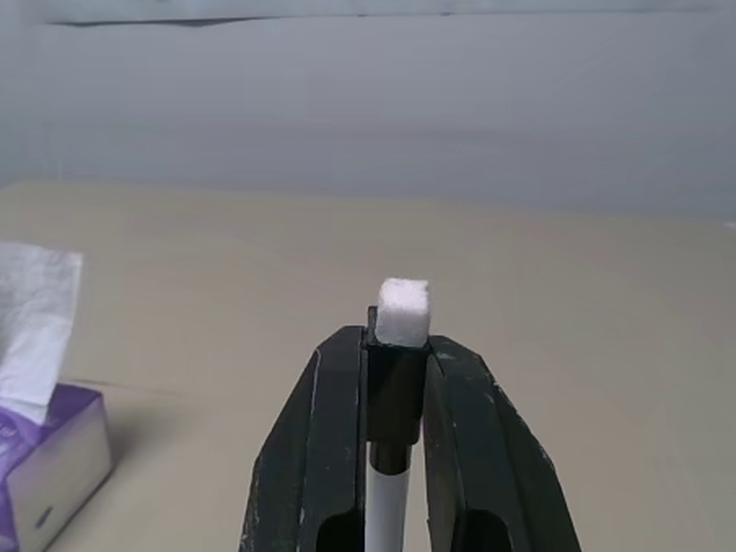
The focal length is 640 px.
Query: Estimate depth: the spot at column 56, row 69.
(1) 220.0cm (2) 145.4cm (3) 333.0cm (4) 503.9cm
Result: (2) 145.4cm
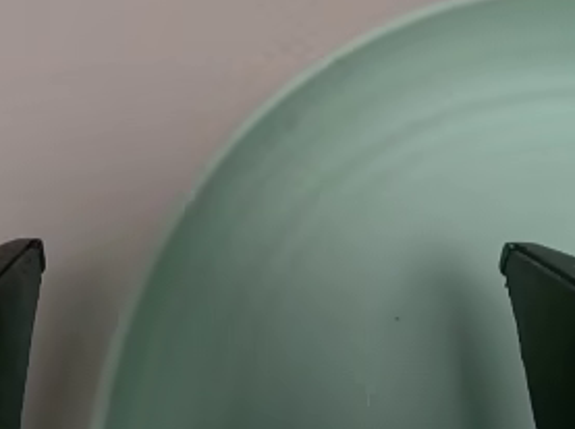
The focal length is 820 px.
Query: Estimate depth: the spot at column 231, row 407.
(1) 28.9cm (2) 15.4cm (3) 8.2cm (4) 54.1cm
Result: (2) 15.4cm
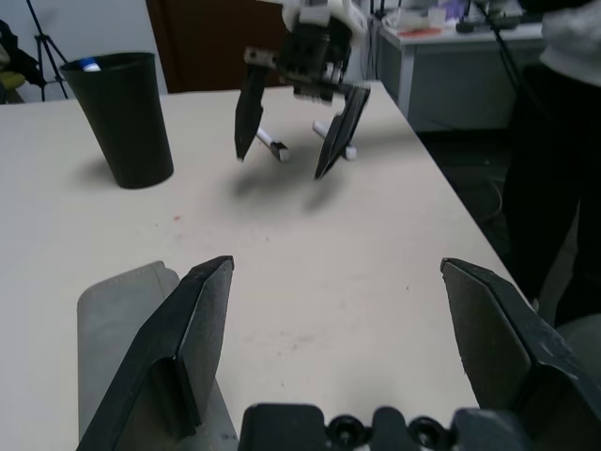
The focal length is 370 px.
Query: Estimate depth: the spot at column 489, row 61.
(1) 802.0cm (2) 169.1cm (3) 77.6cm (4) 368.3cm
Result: (2) 169.1cm
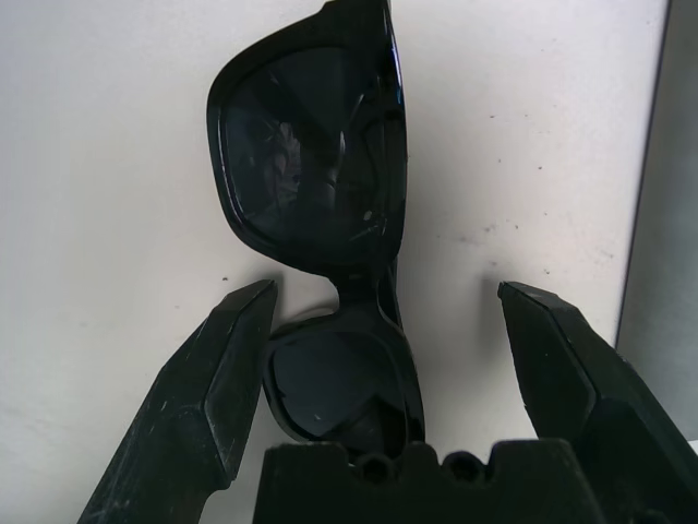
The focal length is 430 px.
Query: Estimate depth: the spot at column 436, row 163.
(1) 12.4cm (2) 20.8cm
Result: (1) 12.4cm
